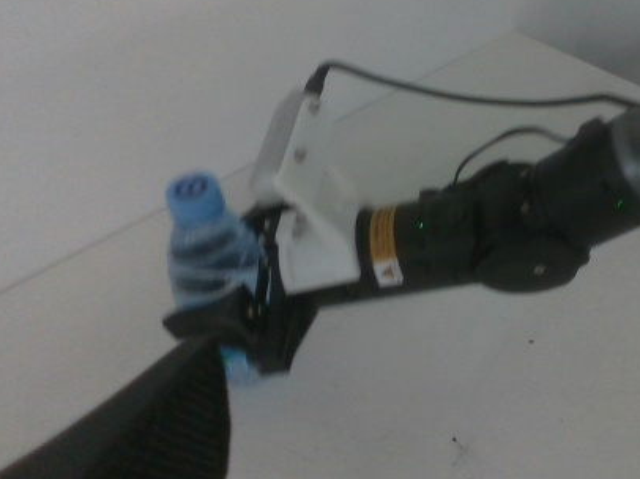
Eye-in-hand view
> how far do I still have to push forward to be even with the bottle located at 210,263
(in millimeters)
Approx. 284 millimeters
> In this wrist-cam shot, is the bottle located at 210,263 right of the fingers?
No
